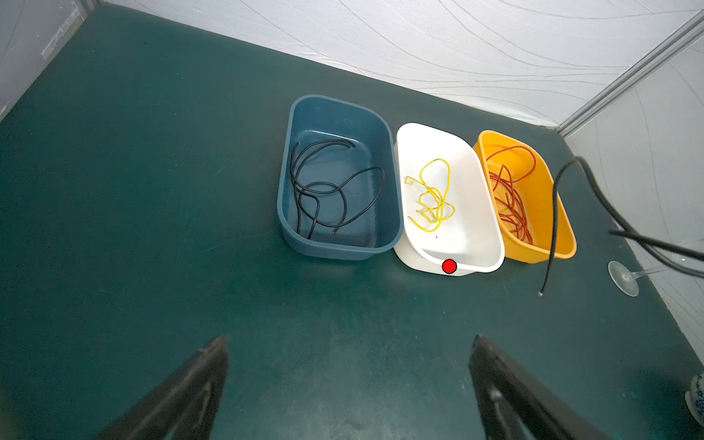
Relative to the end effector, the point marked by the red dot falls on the right.
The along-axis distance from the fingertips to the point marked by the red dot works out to 191 mm.
